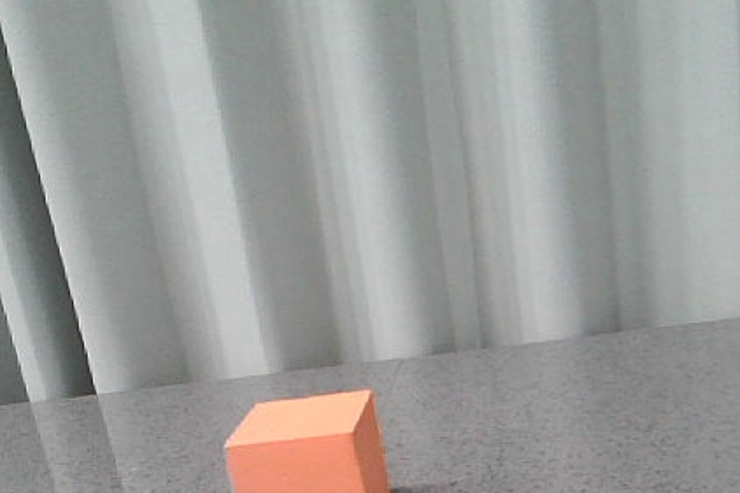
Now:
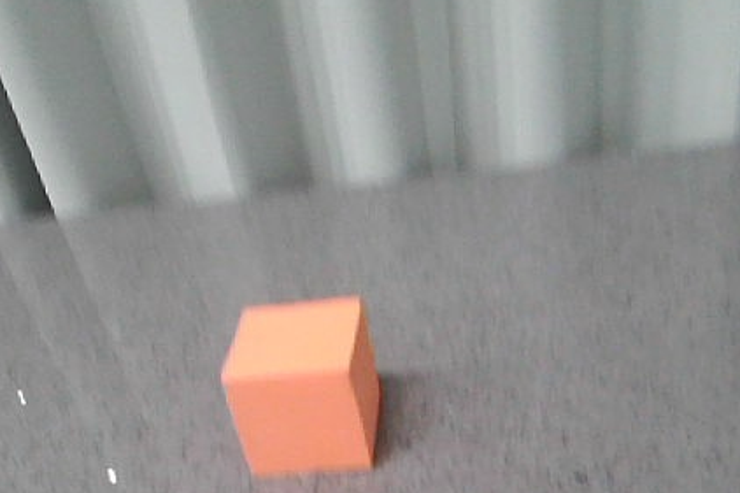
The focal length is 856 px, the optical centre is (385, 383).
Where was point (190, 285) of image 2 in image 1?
[213, 433]
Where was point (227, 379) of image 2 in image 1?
[229, 449]
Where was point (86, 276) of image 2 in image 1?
[114, 432]
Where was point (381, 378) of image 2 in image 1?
[393, 490]
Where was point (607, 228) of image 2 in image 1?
[626, 378]
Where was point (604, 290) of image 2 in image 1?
[624, 419]
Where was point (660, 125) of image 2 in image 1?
[674, 304]
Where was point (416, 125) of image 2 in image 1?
[440, 306]
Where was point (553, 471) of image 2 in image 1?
out of view
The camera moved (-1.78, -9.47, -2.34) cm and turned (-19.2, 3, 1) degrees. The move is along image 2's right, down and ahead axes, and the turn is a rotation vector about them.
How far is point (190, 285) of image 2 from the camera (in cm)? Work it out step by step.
Match in image 1: (213, 433)
Lens distortion: small
With the camera's turn undone = (213, 433) rotated by (19.2, -3, -1) degrees = (156, 142)
Parallax in y = 142 - 285 = -143 px
Pixels from centre = 142 - 383 = -241 px
Depth = (focal length * move down - pixels from centre * move ahead) / parallax = (856 * (-9.47) - (-241) * (-2.34)) / (-143) = (-8106.32 - 563.94) / (-143) = -8670.26 / (-143) = 60.6 cm
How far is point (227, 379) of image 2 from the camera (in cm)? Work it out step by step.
Match in image 1: (229, 449)
Lens distortion: small
With the camera's turn undone = (229, 449) rotated by (19.2, -3, -1) degrees = (175, 159)
Parallax in y = 159 - 379 = -220 px
Pixels from centre = 159 - 383 = -224 px
Depth = (focal length * move down - pixels from centre * move ahead) / parallax = (856 * (-9.47) - (-224) * (-2.34)) / (-220) = (-8106.32 - 524.16) / (-220) = -8630.48 / (-220) = 39.2 cm
